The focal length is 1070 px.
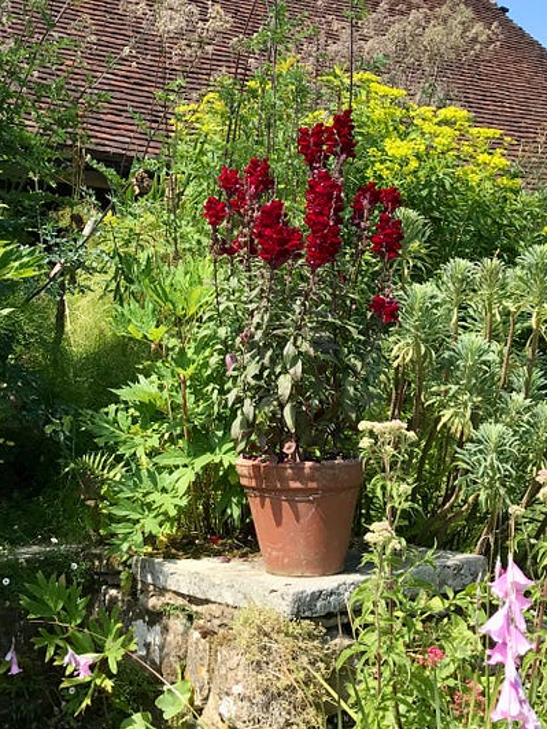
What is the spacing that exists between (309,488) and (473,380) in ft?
2.49

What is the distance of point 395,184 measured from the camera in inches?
241

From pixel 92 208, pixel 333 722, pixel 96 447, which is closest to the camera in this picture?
pixel 333 722

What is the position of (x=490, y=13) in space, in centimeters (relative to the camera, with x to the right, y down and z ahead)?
(358, -581, 1750)

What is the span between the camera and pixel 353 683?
10.1 ft

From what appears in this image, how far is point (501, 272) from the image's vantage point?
4.11 m

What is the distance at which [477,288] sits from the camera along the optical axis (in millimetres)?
4411

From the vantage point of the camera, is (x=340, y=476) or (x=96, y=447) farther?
(x=96, y=447)

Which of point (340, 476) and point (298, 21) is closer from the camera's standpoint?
point (340, 476)

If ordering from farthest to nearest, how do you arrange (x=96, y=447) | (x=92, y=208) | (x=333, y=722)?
1. (x=92, y=208)
2. (x=96, y=447)
3. (x=333, y=722)

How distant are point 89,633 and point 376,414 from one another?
1.17m

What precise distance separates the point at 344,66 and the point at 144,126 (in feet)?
7.94

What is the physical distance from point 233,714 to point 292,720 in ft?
0.60

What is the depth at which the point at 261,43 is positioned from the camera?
475 cm

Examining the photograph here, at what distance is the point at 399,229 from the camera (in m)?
3.31

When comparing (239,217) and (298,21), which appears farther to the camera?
(298,21)

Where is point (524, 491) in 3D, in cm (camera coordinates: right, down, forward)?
(81, 41, 355)

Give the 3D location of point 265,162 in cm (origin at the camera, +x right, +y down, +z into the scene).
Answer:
(-3, -67, 351)

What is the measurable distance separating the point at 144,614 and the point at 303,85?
3.19 m

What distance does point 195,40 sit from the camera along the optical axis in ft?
18.2

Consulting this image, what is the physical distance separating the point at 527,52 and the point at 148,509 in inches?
593

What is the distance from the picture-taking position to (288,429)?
3.20 meters

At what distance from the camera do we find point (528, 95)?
50.5 ft
